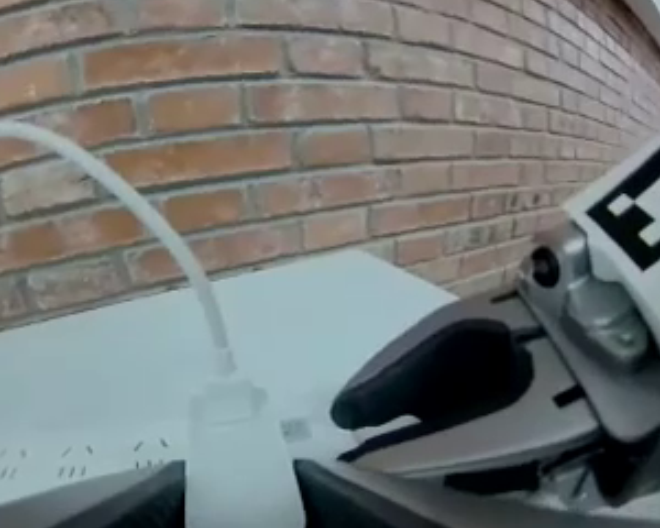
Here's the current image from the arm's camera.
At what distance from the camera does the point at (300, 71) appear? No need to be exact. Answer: 402 millimetres
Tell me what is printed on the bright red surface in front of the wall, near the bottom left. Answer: The surface there is white, not red, and it has small dark slots or marks on it.
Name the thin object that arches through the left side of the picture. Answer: A white cable
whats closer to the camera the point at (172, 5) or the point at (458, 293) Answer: the point at (172, 5)
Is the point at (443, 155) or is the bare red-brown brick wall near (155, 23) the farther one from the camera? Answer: the point at (443, 155)
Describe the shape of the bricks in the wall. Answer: Rectangular
